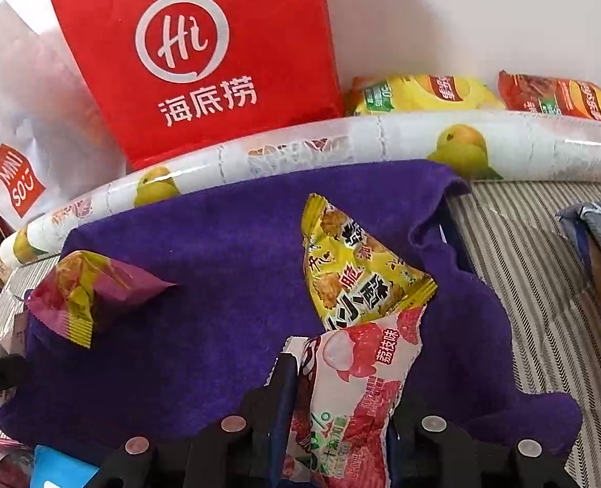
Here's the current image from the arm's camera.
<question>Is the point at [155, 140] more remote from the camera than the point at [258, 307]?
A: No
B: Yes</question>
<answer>B</answer>
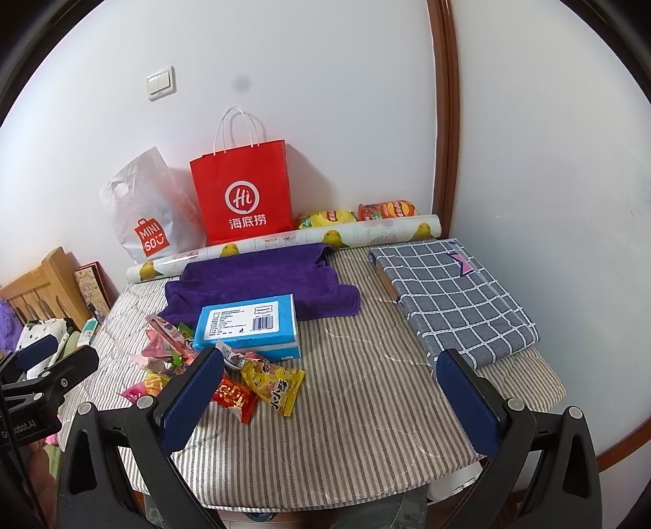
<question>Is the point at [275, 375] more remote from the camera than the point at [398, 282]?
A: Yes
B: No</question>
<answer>B</answer>
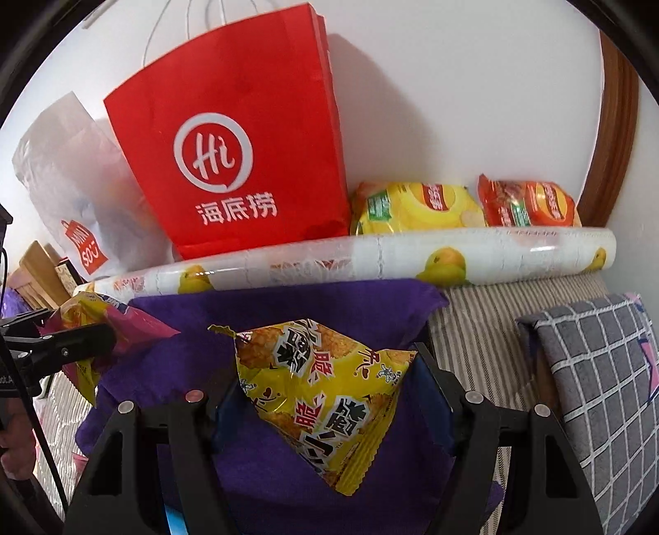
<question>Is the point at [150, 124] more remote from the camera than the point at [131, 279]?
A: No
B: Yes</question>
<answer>A</answer>
